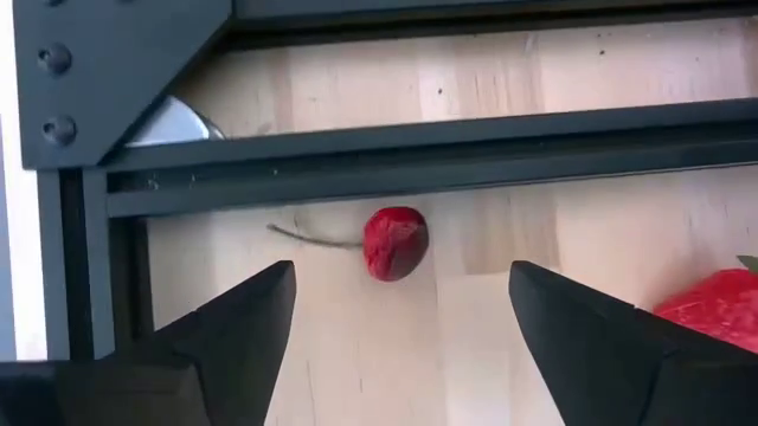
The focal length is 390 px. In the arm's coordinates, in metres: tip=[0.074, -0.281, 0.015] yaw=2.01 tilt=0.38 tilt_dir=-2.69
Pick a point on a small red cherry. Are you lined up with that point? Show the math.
Small red cherry: pixel (394, 243)
Where the gripper would land: (410, 270)
Gap right in the picture ≈ -0.005 m
Gap up in the picture ≈ 0.009 m
Picture right, in the arm's axes = (cos(yaw), sin(yaw)) = (cos(2.01), sin(2.01)) = (-0.425, 0.905)
Picture up, in the arm's axes = (-sin(yaw), cos(yaw)) = (-0.905, -0.425)
Move = gap right × picture right + gap up × picture up = -0.005 × (-0.425, 0.905) + 0.009 × (-0.905, -0.425) = (-0.006, -0.008) m
New position = tip + move = (0.074, -0.281) + (-0.006, -0.008) = (0.068, -0.289) m
Length of the move = √((-0.006)² + (-0.008)²) = 0.010 m
Lined up (within 0.02 m)? 0.010 < 0.02, so yes
